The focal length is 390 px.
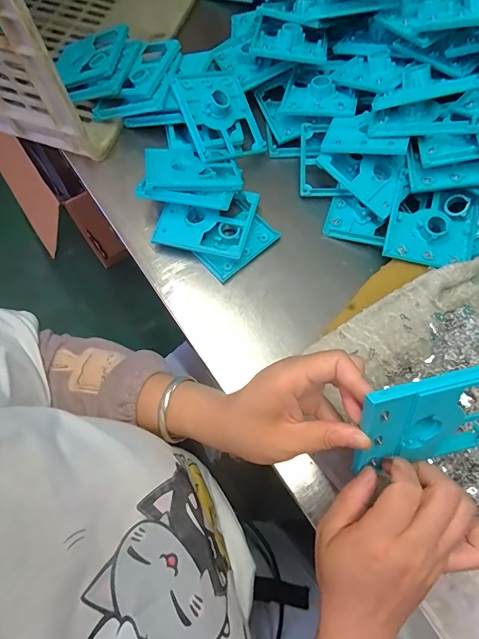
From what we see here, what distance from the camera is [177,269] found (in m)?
0.486

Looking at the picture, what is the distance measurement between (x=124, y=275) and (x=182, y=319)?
2.990 ft

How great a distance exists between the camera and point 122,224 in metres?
0.520

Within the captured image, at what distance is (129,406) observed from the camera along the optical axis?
0.323m

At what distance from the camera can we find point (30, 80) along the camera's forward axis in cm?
42.7

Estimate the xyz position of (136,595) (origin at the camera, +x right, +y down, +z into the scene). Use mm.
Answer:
(-58, 157, 222)

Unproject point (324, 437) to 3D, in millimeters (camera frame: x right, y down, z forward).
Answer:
(58, 80, 267)

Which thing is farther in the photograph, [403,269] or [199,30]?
[199,30]

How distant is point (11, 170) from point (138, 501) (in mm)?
1426

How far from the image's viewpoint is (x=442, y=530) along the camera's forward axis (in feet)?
0.823

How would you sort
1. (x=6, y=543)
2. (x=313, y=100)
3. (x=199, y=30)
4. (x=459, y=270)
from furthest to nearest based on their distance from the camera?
(x=199, y=30)
(x=313, y=100)
(x=459, y=270)
(x=6, y=543)

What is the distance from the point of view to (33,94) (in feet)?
1.490

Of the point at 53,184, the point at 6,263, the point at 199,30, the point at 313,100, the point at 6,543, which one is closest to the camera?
the point at 6,543

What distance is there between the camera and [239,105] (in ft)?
1.704

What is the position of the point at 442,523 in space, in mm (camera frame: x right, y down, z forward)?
(131, 131, 251)

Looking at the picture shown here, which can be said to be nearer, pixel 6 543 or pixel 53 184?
pixel 6 543

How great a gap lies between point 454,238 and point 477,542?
1.066 ft

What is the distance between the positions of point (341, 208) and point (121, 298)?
3.175ft

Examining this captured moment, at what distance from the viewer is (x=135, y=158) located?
545 millimetres

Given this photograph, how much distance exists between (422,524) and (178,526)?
0.513 ft

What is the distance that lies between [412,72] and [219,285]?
33.2cm

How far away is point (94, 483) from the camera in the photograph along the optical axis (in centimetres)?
23.5

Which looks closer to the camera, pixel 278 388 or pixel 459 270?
pixel 278 388
